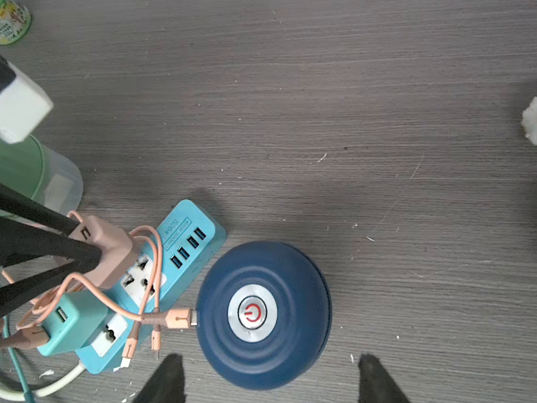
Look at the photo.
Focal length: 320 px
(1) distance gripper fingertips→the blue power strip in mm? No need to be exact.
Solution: Close to 212 millimeters.
